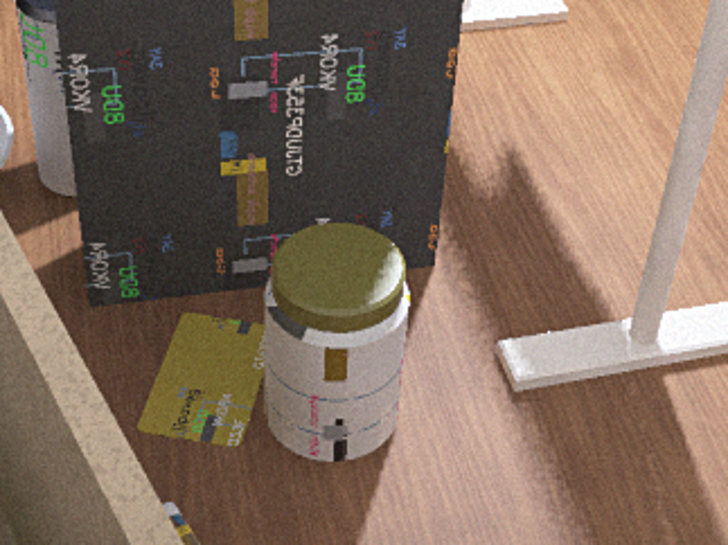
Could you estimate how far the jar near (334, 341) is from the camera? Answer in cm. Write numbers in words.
sixty-three centimetres

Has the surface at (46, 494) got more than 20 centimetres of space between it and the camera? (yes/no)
yes

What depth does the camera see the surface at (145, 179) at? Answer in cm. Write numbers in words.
seventy-one centimetres

